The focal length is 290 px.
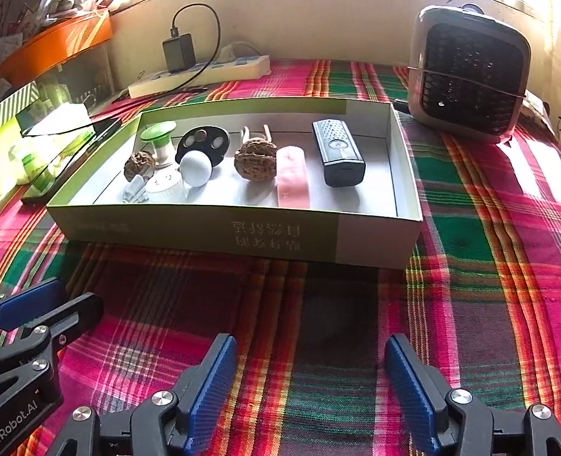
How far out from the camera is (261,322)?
5.13 inches

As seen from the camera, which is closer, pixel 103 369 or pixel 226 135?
pixel 103 369

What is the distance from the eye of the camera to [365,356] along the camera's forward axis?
0.370 feet

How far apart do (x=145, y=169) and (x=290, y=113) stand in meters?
0.127

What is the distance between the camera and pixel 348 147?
18.7 centimetres

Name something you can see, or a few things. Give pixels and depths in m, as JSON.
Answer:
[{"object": "pale pink flat bar", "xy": [293, 176], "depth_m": 0.170}]

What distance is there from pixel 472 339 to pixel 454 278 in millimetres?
36

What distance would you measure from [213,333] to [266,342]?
0.086 feet

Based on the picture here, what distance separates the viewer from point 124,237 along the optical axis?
0.168 metres

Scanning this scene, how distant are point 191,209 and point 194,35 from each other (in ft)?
1.744

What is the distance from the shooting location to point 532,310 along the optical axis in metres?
0.112

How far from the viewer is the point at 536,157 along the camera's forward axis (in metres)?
0.229

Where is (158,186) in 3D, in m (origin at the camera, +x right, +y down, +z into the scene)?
(-0.081, -0.029, 0.183)

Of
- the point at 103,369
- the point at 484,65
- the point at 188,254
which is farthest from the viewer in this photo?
the point at 484,65

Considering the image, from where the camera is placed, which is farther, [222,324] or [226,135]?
[226,135]

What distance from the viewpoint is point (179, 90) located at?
43.1 cm

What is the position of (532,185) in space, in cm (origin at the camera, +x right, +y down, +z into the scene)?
(22.6, -4.8, 19.2)

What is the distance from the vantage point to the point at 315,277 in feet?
0.476
